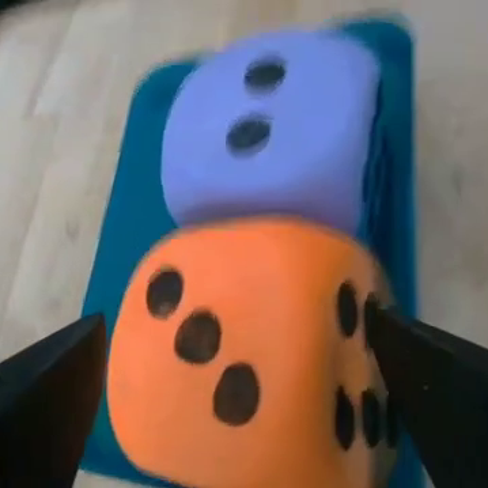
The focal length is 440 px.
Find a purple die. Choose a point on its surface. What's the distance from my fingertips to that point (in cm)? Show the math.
Where the fingertips would meet: pixel (237, 326), depth ~ 11.0 cm
Purple die: pixel (264, 129), depth ~ 15.5 cm
Forward = object depth - fingertip depth = 15.5 - 11.0 = 4.5 cm
Right of the fingertips ~ 1.4 cm
Down from the fingertips ~ -6.1 cm
Total distance = sqrt(forward**2 + right**2 + down**2) = sqrt(4.5**2 + 1.4**2 + (-6.1)**2) = 7.7 cm
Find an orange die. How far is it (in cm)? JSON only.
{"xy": [254, 345], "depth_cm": 12.2}
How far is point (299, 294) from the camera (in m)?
0.122
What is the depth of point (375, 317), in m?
0.108
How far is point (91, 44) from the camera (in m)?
0.368
